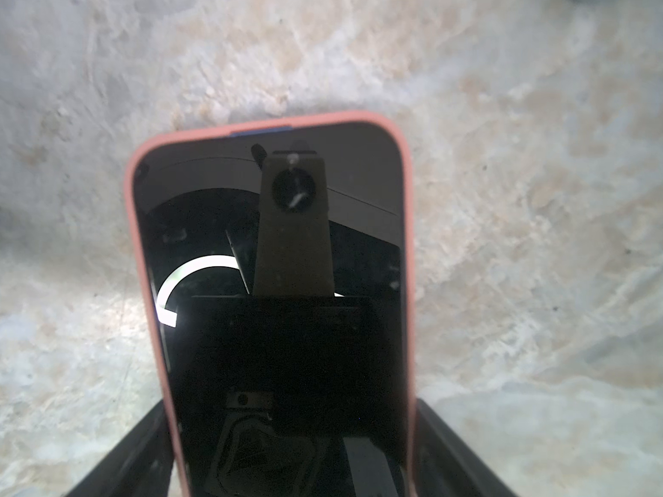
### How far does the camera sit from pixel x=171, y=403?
83 mm

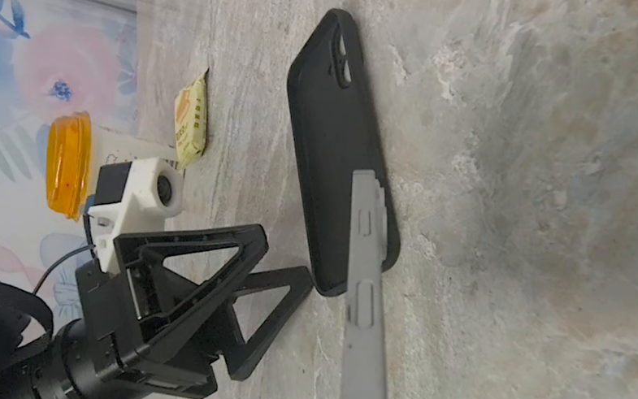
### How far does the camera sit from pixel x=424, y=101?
275 mm

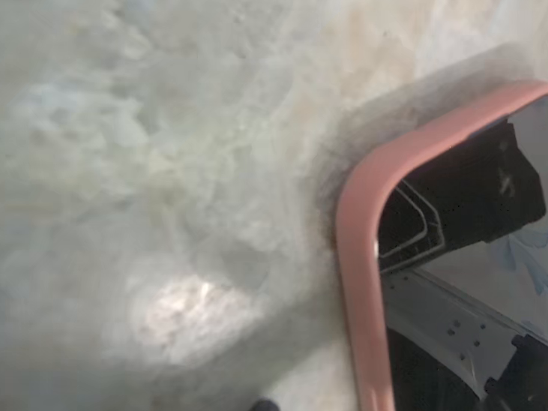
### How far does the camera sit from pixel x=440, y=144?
96 mm

